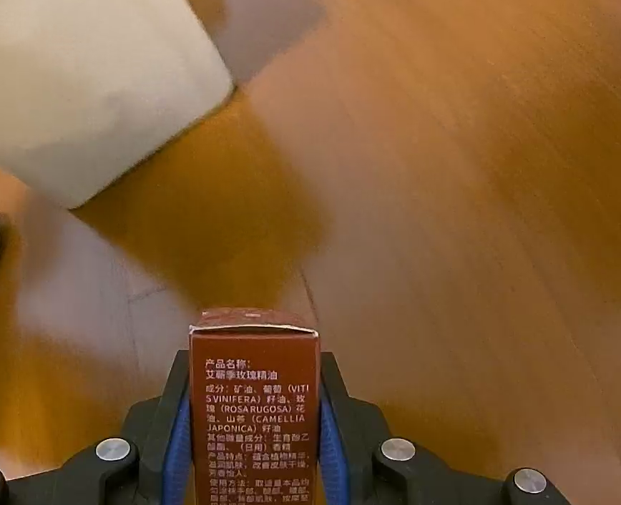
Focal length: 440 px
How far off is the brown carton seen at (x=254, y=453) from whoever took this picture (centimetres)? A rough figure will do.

About 10 centimetres from the camera.

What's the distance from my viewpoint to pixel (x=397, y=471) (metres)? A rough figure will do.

Close to 0.08 metres.

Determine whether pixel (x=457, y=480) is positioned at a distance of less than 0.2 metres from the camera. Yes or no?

yes

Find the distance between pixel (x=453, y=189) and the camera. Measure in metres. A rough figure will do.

0.28 metres or so.

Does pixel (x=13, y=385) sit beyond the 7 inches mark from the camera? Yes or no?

yes

